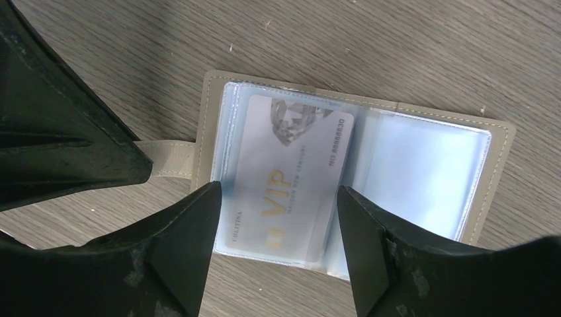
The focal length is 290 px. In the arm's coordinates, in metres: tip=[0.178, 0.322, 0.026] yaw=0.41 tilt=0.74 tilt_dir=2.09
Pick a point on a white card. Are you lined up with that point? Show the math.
White card: at (279, 201)
Going straight down, the gripper lands at: (277, 190)
Error right in the picture ≈ 0.001 m
Error up in the picture ≈ -0.007 m
Picture right, in the arm's axes = (cos(yaw), sin(yaw)) = (cos(0.41), sin(0.41)) = (0.917, 0.399)
Picture up, in the arm's axes = (-sin(yaw), cos(yaw)) = (-0.399, 0.917)
Move = error right · picture right + error up · picture up = 0.001 · (0.917, 0.399) + (-0.007) · (-0.399, 0.917) = (0.004, -0.006) m
Target = tip + move = (0.178, 0.322) + (0.004, -0.006) = (0.182, 0.316) m
Length of the move = √(0.004² + (-0.006)²) = 0.007 m
Lined up (within 0.02 m)? 0.007 < 0.02, so yes
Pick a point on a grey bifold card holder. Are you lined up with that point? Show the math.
Grey bifold card holder: at (295, 140)
Going straight down, the gripper lands at: (277, 190)
Error right in the picture ≈ 0.009 m
Error up in the picture ≈ 0.026 m
Picture right, in the arm's axes = (cos(yaw), sin(yaw)) = (cos(0.41), sin(0.41)) = (0.917, 0.399)
Picture up, in the arm's axes = (-sin(yaw), cos(yaw)) = (-0.399, 0.917)
Move = error right · picture right + error up · picture up = 0.009 · (0.917, 0.399) + 0.026 · (-0.399, 0.917) = (-0.002, 0.027) m
Target = tip + move = (0.178, 0.322) + (-0.002, 0.027) = (0.176, 0.349) m
Length of the move = √((-0.002)² + 0.027²) = 0.027 m
Lined up (within 0.02 m)? 0.027 ≥ 0.02, so no
